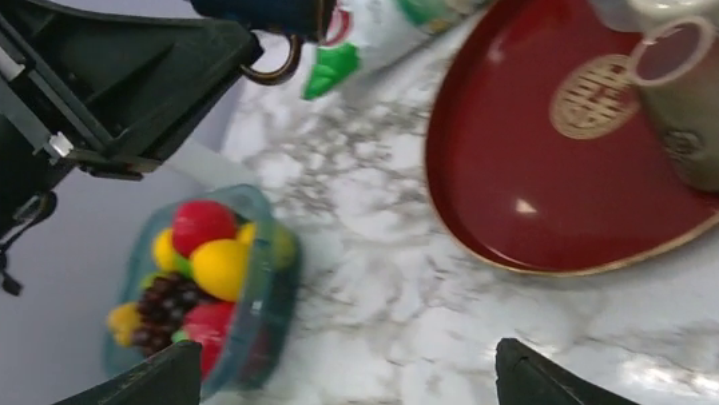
[INFO] TCP lateral offset to the mug near (x=716, y=107): 18.4 cm to the right
[INFO] the fruit tub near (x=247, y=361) horizontal side vs hand: Left
[INFO] the red plate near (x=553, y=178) side relative to gripper (left/right): Right
[INFO] distance from camera to the fruit tub: 53.3 cm
